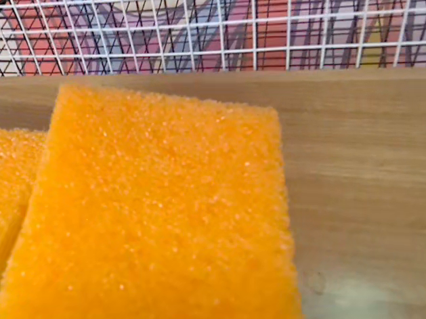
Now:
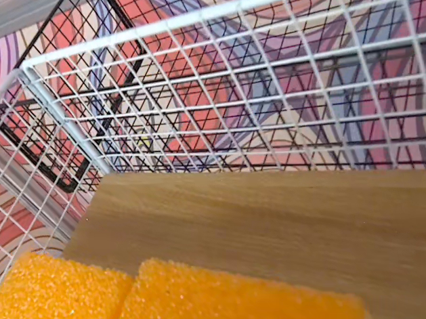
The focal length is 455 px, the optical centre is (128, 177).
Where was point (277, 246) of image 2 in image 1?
hidden
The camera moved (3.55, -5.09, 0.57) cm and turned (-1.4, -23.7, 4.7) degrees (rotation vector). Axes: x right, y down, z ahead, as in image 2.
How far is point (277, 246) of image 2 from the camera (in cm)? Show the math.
Same point in image 1: hidden, so can't triangulate
Depth ≈ 15.4 cm
